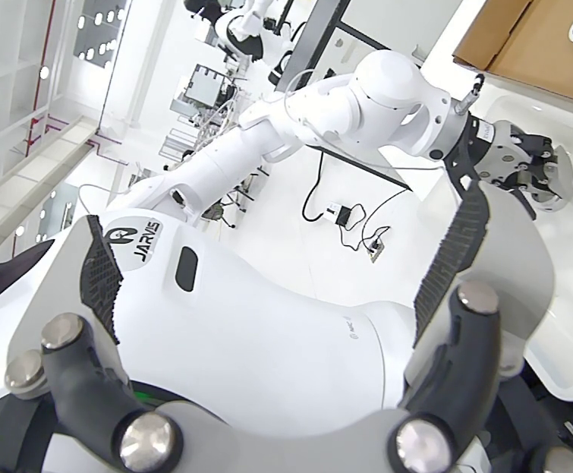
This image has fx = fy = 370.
the spot at x=499, y=30 vs the spot at x=570, y=119 nearer: The spot at x=570, y=119.
the spot at x=240, y=385 vs the spot at x=128, y=66 nearer: The spot at x=240, y=385.
the spot at x=139, y=137 vs the spot at x=306, y=240 nearer: The spot at x=306, y=240.
distance from the spot at x=499, y=30 to the spot at x=240, y=385: 0.67 m.
measured depth of the spot at x=103, y=26: 5.41 m.
